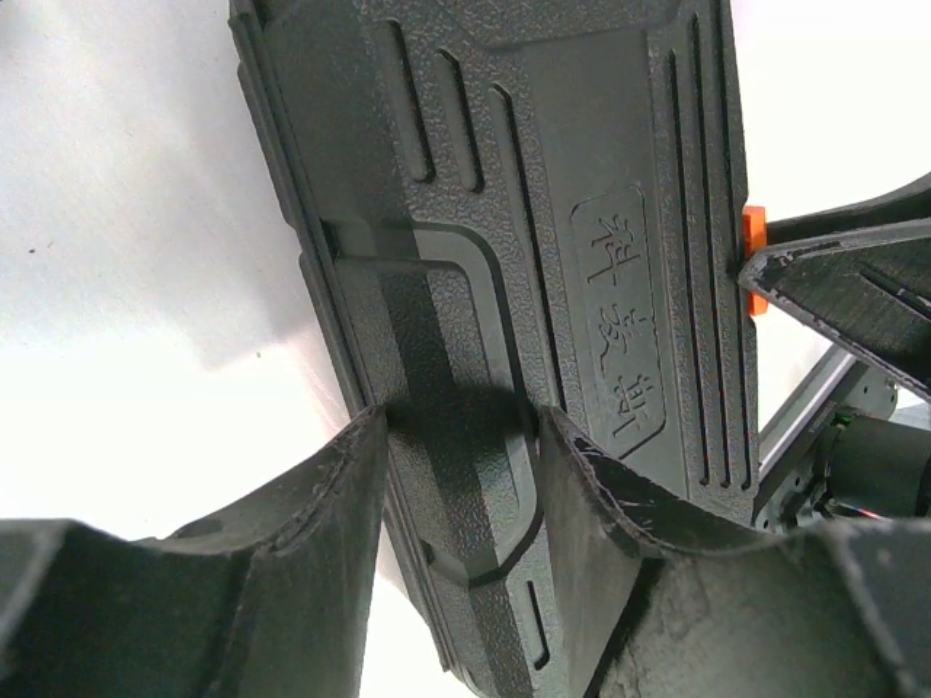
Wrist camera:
the case seen at (x=582, y=173) distance (gripper tips):
7.1cm.
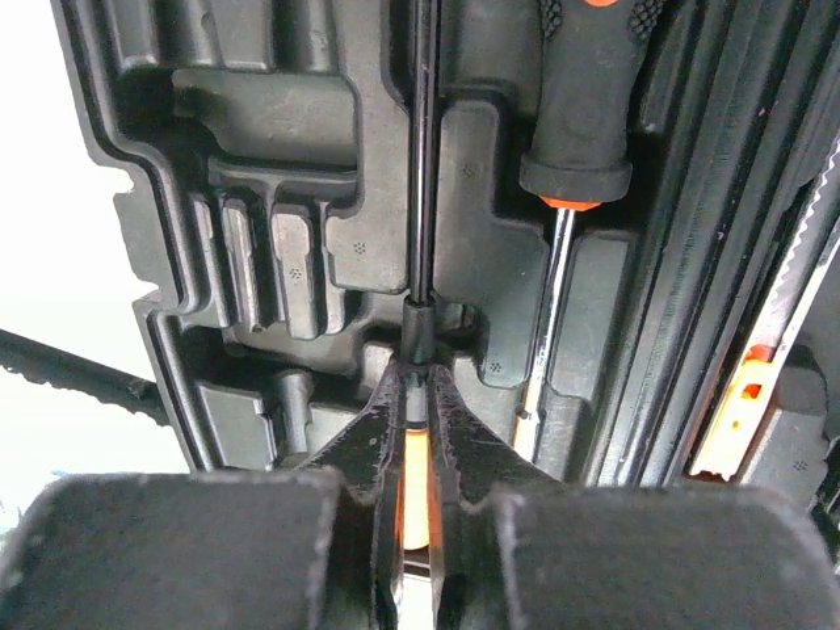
the case seen at (x=263, y=145) distance (gripper tips):
7.9cm.
